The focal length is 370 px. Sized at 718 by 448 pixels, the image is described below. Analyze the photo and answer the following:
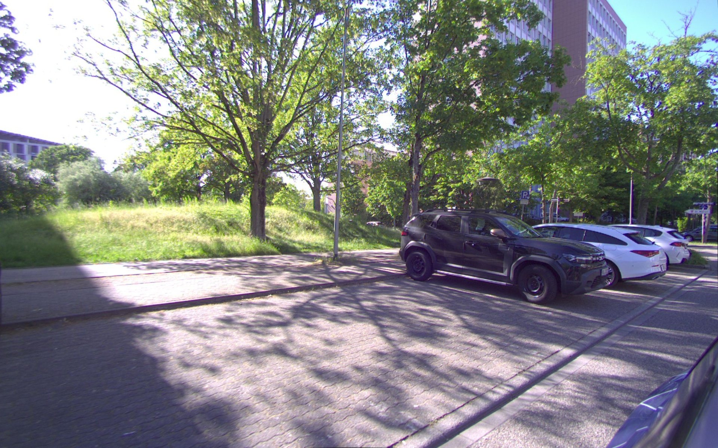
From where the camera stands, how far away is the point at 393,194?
4951 cm

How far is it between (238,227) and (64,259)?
729cm

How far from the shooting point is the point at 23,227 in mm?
12307

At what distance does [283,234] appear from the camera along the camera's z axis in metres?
16.8

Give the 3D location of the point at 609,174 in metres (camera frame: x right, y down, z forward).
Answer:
(27.18, -4.67, 39.49)

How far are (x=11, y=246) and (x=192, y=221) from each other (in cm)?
641

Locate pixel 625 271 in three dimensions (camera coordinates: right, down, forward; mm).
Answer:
(5978, 1112, 8188)

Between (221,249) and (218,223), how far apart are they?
4.34 m

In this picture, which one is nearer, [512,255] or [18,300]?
[18,300]

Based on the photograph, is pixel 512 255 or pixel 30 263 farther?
pixel 30 263

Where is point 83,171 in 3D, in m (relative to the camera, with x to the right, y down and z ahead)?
(-33.10, -5.71, 45.43)

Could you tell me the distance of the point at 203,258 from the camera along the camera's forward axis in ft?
36.4

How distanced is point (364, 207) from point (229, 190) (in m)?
29.3

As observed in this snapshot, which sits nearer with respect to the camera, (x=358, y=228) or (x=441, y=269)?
(x=441, y=269)

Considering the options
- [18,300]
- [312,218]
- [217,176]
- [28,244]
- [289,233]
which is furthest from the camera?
[217,176]

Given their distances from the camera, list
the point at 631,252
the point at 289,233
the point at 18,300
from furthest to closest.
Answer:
1. the point at 289,233
2. the point at 631,252
3. the point at 18,300

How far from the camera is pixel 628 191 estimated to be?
3852 cm

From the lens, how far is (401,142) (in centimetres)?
1476

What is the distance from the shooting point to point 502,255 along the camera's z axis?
718 centimetres

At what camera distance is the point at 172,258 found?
35.7ft

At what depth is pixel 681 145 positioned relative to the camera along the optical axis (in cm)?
1482

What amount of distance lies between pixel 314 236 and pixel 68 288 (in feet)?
38.2

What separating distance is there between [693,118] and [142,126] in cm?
2066
